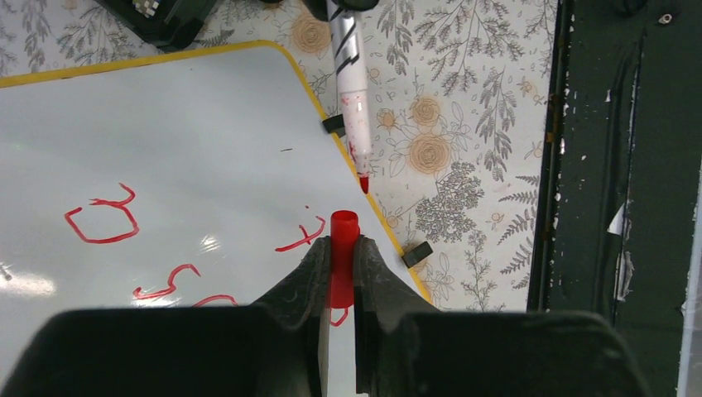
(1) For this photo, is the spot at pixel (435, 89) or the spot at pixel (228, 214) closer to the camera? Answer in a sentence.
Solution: The nearer to the camera, of the spot at pixel (435, 89) and the spot at pixel (228, 214), is the spot at pixel (228, 214).
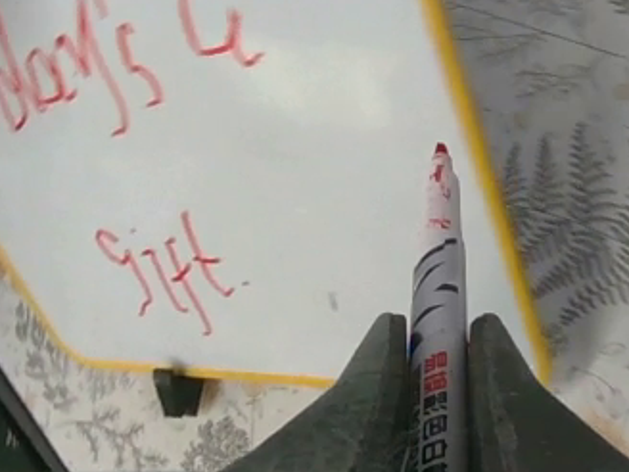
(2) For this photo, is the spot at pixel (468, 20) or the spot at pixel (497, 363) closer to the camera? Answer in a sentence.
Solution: The nearer to the camera, of the spot at pixel (468, 20) and the spot at pixel (497, 363), is the spot at pixel (497, 363).
